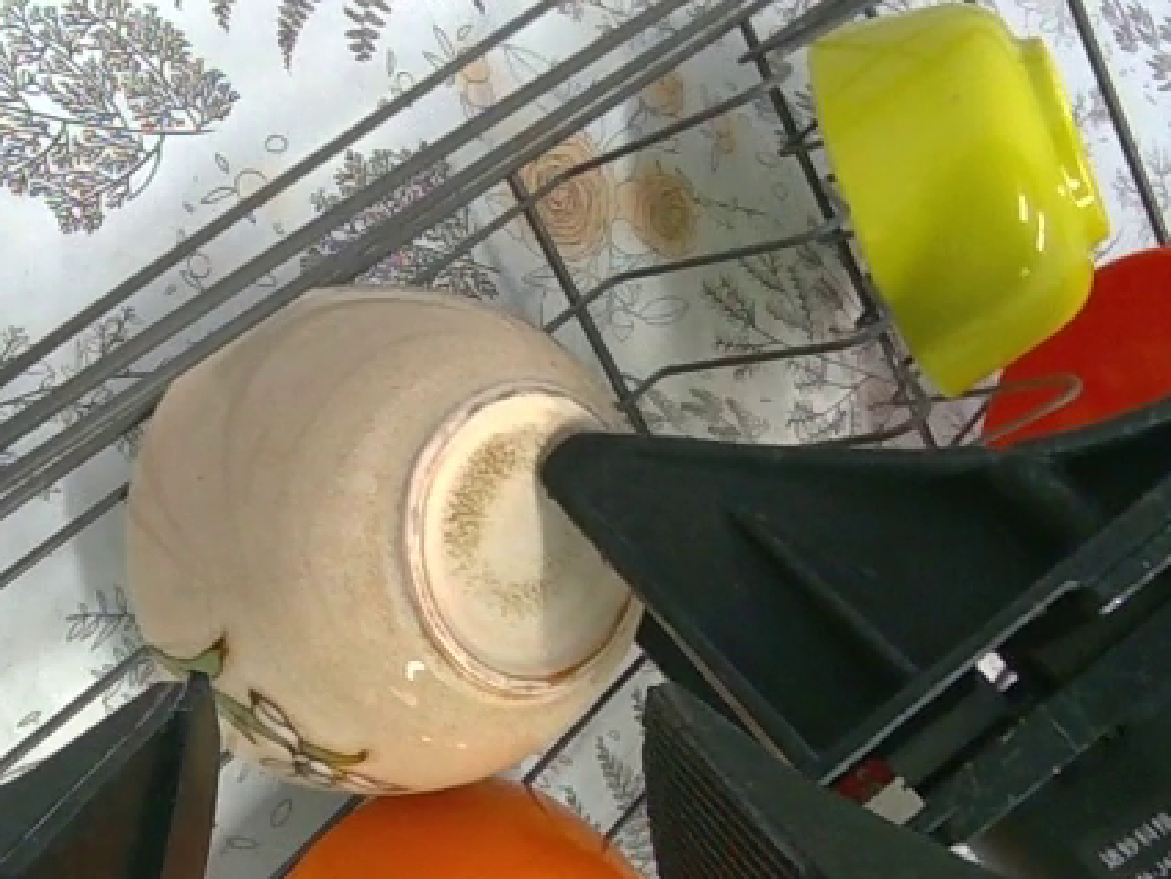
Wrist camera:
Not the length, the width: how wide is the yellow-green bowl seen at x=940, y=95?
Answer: 63 millimetres
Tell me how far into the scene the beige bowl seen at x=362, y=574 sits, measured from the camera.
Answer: 215 millimetres
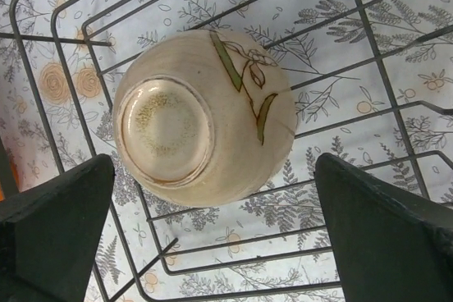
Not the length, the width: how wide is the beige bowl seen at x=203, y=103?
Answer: 102 millimetres
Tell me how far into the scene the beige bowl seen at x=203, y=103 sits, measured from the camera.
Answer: 171 millimetres
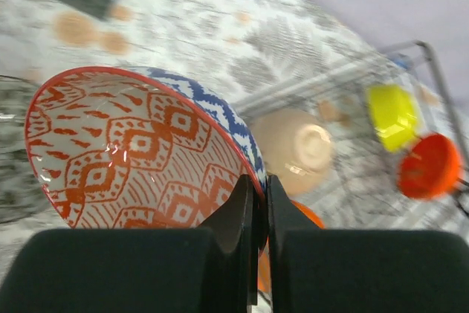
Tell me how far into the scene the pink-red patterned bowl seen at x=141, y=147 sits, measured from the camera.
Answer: 169 millimetres
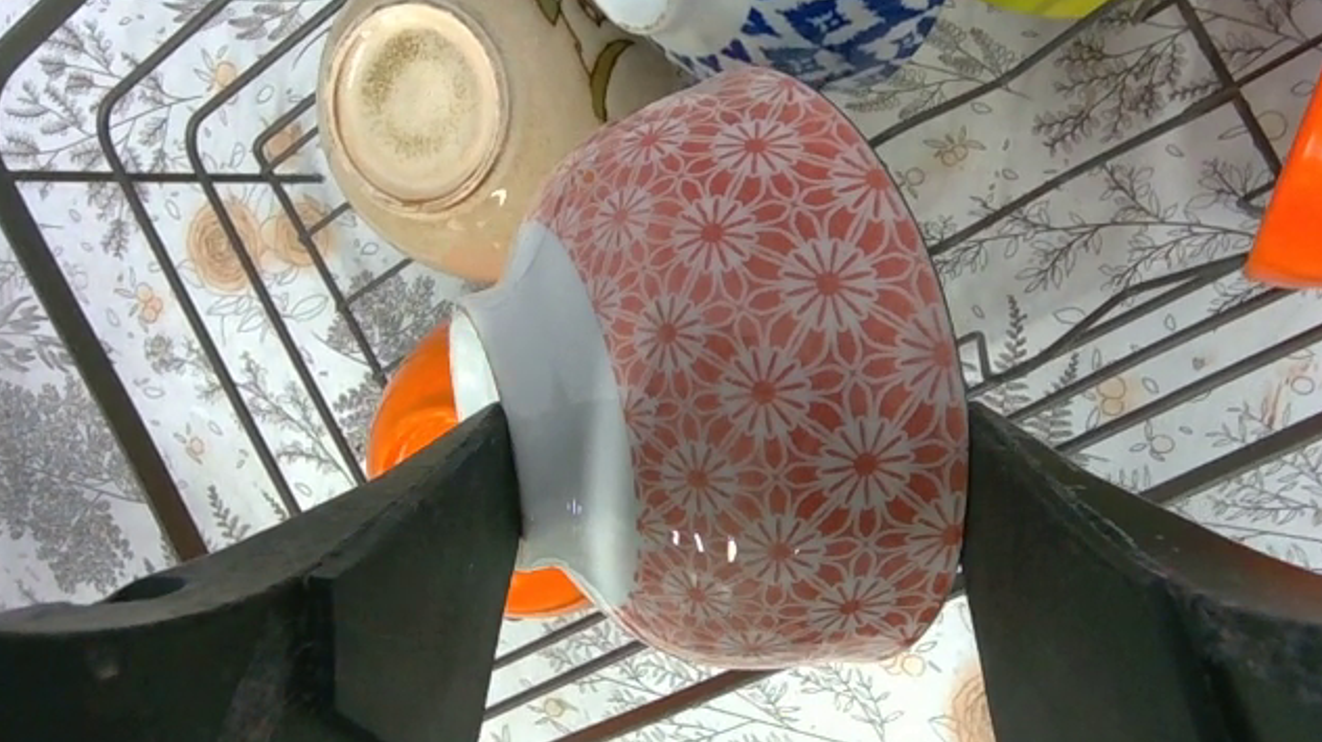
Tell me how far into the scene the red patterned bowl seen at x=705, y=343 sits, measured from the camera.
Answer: 129 millimetres
